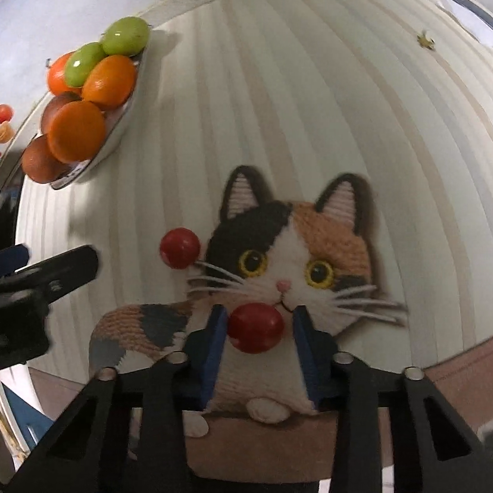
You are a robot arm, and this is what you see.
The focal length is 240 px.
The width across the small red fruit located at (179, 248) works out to 0.9 inches.
